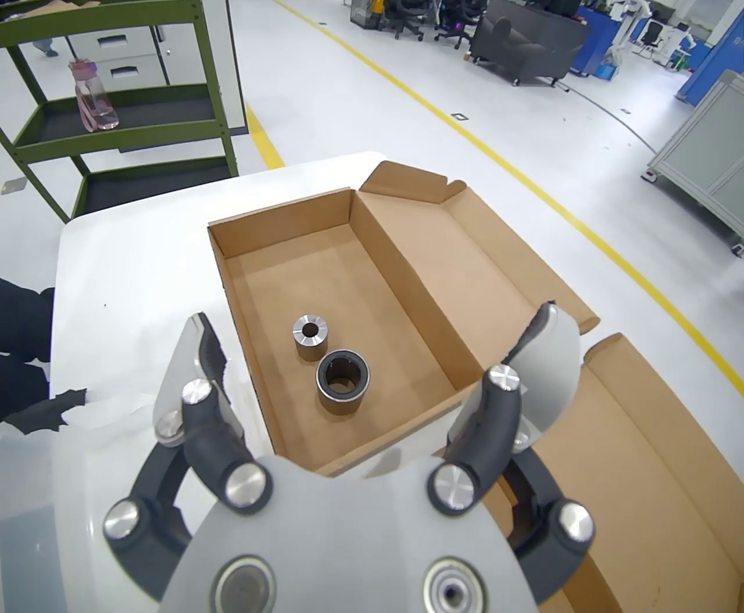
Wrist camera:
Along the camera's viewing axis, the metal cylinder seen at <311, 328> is 12.2 inches out.
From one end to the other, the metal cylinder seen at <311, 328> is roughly 2.2 inches.
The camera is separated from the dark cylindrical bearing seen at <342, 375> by 11.7 inches.
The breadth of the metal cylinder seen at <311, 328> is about 1.4 inches.
